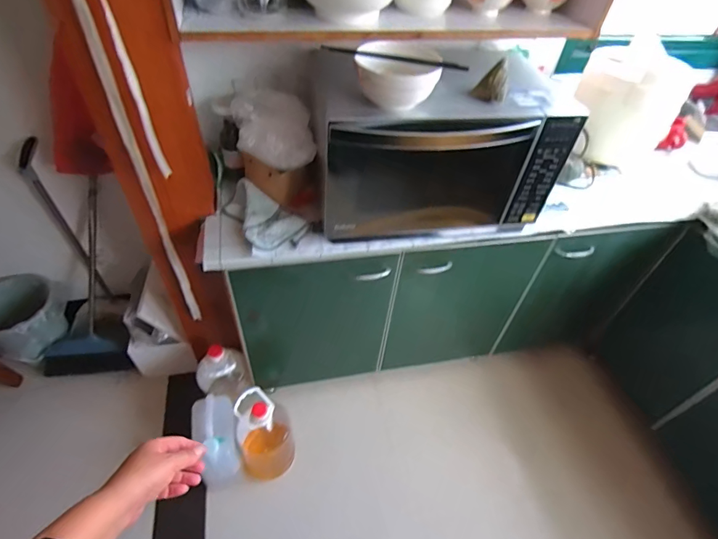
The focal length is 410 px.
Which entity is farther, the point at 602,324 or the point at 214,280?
the point at 602,324

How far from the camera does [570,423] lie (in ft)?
4.704

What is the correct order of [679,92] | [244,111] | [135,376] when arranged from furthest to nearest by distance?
[135,376]
[679,92]
[244,111]

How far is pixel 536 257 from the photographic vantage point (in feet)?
3.674

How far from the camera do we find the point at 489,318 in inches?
51.44

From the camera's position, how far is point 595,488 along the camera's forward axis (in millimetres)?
1388

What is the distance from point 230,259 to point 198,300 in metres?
0.293

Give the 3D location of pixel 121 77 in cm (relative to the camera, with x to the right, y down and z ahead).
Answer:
(-39.7, -32.0, 68.0)

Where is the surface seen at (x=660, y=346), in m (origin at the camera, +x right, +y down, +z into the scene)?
(0.927, 0.236, 1.281)

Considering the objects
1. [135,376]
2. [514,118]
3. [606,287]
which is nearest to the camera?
[514,118]

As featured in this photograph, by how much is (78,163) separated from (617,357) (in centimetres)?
181.3

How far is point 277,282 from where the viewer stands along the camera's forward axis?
4.222 feet

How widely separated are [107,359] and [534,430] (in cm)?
154.8

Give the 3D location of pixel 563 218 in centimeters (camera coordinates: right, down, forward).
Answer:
(52.2, -13.1, 106.1)

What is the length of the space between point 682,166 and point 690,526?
3.479 ft

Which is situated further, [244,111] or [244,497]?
[244,497]

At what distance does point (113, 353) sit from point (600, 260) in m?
1.622

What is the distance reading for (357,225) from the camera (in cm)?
88.8

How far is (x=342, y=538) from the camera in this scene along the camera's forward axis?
1183mm

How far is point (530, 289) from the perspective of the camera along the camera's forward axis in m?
1.219

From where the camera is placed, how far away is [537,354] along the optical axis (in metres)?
1.484

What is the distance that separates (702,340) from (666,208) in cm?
38.6

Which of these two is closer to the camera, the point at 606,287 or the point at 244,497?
the point at 244,497
